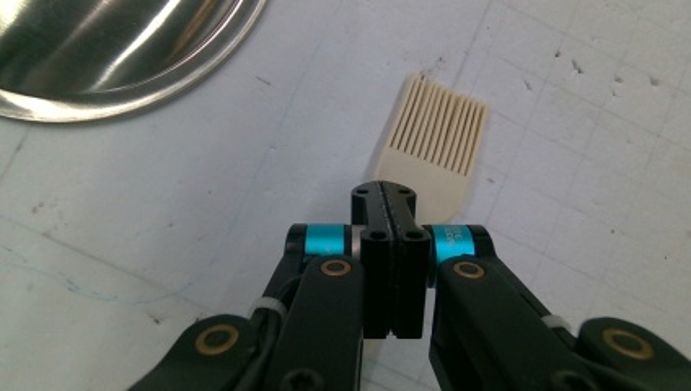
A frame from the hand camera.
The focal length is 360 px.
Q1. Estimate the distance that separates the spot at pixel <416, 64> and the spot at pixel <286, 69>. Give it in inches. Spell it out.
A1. Two inches.

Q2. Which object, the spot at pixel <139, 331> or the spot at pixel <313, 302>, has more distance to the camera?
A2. The spot at pixel <139, 331>.

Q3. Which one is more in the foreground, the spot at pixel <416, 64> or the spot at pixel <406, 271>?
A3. The spot at pixel <406, 271>.

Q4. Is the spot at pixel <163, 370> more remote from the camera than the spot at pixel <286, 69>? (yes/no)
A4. No.

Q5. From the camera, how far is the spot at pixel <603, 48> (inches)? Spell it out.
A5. Five inches.

